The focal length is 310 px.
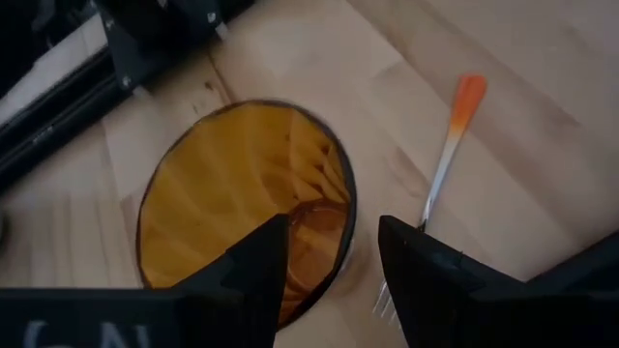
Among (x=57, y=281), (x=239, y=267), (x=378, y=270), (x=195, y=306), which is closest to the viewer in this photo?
(x=195, y=306)

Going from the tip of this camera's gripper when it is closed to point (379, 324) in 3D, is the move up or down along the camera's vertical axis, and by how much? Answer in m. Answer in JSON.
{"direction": "down", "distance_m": 0.063}

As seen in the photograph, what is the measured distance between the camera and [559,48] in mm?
194

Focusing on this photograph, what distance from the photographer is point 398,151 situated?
20.5 cm

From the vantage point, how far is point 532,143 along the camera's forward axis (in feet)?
0.593

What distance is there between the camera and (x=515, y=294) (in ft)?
0.189

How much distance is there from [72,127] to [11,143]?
8.4cm

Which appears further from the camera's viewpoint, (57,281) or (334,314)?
(57,281)

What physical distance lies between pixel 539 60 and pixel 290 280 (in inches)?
8.24

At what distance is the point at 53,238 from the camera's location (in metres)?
0.285

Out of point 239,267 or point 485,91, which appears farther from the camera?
point 485,91

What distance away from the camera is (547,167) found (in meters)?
0.174

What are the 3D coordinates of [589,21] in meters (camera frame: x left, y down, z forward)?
(-0.174, -0.097, 0.194)

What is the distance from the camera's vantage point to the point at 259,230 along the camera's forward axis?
0.090m

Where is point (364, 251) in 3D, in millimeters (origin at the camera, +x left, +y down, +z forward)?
(-32, 45, 190)

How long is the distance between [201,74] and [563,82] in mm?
279

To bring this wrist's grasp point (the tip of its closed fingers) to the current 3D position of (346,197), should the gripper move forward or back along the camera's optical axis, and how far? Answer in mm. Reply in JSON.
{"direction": "forward", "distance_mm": 93}

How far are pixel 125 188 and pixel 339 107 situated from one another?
201mm

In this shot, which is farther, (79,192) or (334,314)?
(79,192)

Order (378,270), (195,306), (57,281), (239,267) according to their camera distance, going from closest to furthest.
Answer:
(195,306)
(239,267)
(378,270)
(57,281)

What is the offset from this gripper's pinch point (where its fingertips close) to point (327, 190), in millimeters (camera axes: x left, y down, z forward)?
(0, -10, 98)

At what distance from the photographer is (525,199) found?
0.172 m

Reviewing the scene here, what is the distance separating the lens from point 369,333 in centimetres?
17.3

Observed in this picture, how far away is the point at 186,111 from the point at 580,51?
29.4 cm

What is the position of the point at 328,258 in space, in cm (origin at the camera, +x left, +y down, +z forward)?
(-1.0, 5.0, 19.3)

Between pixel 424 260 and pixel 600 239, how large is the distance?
0.464ft

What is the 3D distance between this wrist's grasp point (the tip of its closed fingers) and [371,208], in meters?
0.093
